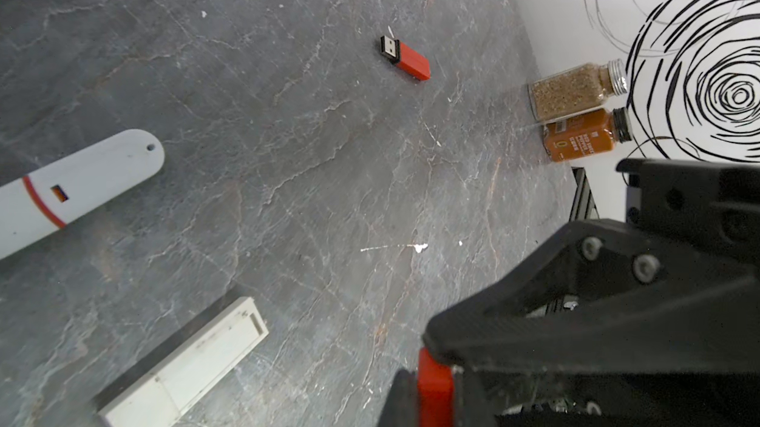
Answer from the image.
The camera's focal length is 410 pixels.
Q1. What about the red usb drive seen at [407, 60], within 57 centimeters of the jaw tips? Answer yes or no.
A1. yes

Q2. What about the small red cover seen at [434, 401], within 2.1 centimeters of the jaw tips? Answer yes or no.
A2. yes

